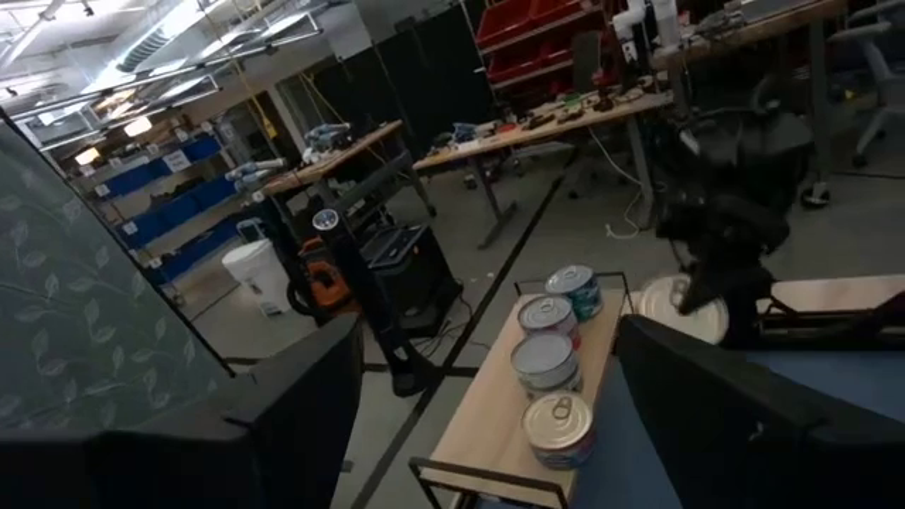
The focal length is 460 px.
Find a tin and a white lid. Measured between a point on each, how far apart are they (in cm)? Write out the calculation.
Tin: pixel (545, 316), depth ≈ 68.7 cm
White lid: pixel (246, 252), depth ≈ 360.2 cm
Difference across the image ≈ 178.8 cm
Depth difference = 360.2 − 68.7 = 291.5 cm
Distance = √(difference across the image² + depth difference²) = √(178.8² + 291.5²) = 342.0 cm
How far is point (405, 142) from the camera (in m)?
4.706
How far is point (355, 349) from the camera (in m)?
0.097
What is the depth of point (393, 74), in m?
4.989
